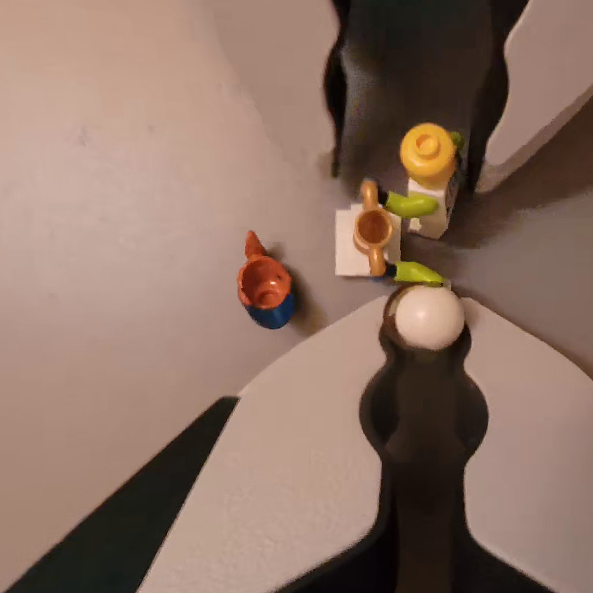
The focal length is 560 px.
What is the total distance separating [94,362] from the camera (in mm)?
158

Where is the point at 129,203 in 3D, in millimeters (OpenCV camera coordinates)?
(-38, -22, 157)

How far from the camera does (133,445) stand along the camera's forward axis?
6.13 inches

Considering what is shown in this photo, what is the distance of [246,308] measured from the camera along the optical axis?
13.9 centimetres

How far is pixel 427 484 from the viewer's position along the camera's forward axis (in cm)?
14.2

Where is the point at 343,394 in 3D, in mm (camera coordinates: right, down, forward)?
(9, 17, 95)

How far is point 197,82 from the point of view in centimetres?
15.5

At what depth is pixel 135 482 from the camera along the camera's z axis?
0.273ft

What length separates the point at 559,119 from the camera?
10.6 cm

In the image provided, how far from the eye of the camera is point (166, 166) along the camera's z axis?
0.510 ft

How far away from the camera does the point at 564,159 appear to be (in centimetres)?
13.8
